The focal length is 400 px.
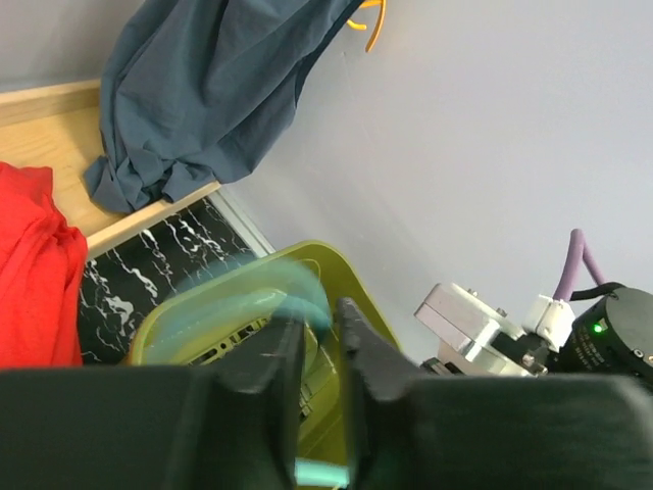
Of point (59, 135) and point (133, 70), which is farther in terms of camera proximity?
point (59, 135)

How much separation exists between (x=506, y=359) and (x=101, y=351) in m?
0.498

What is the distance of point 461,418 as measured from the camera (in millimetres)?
32

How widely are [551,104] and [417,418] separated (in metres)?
0.603

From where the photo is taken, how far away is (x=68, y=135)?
1.986 feet

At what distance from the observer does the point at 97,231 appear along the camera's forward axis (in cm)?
56.6

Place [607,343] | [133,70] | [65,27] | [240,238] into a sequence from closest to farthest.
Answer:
[607,343] → [133,70] → [65,27] → [240,238]

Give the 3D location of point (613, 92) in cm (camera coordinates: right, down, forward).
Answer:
(35.3, -19.3, 48.6)

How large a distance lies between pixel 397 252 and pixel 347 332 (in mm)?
638

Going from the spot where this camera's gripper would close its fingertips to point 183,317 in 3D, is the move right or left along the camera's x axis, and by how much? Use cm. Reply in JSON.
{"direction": "left", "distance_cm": 18.8}

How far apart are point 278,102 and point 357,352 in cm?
58.3

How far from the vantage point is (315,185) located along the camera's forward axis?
29.13 inches

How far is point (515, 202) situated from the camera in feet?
1.966

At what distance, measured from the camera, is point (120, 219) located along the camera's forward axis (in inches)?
23.48

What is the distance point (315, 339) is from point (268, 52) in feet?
1.541

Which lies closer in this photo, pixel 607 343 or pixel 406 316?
pixel 607 343

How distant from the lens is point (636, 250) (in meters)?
0.553

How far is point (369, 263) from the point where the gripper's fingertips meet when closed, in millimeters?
623

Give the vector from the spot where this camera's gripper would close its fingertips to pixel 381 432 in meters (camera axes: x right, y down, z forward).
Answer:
(0.008, 0.003, -0.101)

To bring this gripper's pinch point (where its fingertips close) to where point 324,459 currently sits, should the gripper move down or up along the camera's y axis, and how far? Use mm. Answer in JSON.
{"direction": "down", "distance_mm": 281}

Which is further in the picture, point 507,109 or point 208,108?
point 208,108

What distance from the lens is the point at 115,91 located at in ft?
1.784

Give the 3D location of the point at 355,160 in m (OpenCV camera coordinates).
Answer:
(0.047, -0.151, 0.683)

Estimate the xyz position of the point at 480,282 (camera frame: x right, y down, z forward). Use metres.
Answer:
(0.262, 0.058, 0.685)

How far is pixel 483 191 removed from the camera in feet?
2.014

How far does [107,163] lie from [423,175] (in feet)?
1.579

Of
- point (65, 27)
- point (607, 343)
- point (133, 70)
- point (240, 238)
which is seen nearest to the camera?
point (607, 343)
